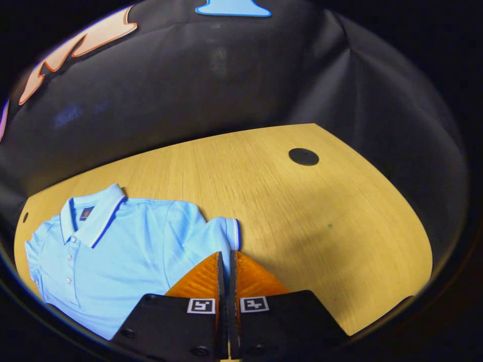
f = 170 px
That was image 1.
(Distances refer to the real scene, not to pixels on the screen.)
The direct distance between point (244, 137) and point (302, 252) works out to two hundred fifty-nine millimetres.
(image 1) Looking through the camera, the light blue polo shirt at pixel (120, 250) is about one hundred thirty-six millimetres away.
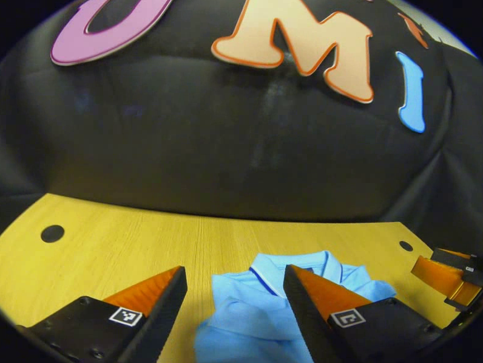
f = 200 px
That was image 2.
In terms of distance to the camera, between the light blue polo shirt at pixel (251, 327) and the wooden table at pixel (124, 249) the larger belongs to the wooden table.
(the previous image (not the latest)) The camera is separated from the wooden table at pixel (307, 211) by one hundred eighty-four millimetres.
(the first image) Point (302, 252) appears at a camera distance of one hundred forty-five millimetres.
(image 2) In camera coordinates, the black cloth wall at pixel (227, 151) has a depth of three hundred three millimetres.
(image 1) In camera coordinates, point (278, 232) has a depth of one hundred sixty-four millimetres.
